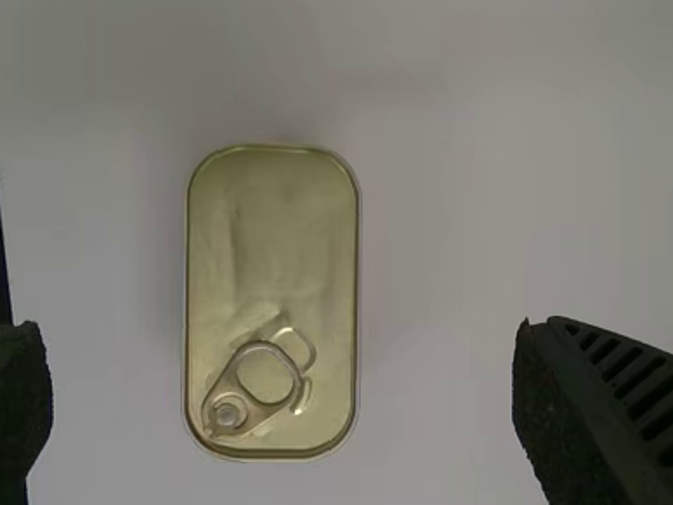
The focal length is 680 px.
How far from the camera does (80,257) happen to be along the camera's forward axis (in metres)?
0.255

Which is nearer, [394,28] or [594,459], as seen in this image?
[594,459]

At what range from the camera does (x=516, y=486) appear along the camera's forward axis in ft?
0.890

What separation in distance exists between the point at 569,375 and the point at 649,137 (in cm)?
22.9

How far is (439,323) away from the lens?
27.2 centimetres

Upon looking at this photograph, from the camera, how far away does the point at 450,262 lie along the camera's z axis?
10.82 inches

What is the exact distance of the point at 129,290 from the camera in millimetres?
257

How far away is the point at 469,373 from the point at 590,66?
0.138 metres

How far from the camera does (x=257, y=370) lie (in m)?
0.216

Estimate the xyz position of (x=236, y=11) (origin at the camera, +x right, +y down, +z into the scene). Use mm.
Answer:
(-39, -94, 271)

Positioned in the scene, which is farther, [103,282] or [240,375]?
[103,282]

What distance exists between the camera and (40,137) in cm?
25.7

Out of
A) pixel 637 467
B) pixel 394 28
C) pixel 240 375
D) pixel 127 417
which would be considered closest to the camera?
pixel 637 467

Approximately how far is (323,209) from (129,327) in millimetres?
92

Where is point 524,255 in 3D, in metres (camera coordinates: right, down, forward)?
(0.077, 0.002, 0.279)

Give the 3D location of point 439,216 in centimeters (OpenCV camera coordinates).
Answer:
(4.1, -1.4, 27.6)

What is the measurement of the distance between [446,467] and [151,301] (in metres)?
0.133

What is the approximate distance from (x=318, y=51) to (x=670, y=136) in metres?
0.153

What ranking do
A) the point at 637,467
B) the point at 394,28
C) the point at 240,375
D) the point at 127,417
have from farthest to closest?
1. the point at 394,28
2. the point at 127,417
3. the point at 240,375
4. the point at 637,467

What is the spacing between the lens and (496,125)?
11.11 inches

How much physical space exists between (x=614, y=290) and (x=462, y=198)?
76 mm

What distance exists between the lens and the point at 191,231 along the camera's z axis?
0.215 meters

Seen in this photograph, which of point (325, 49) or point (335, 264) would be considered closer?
point (335, 264)
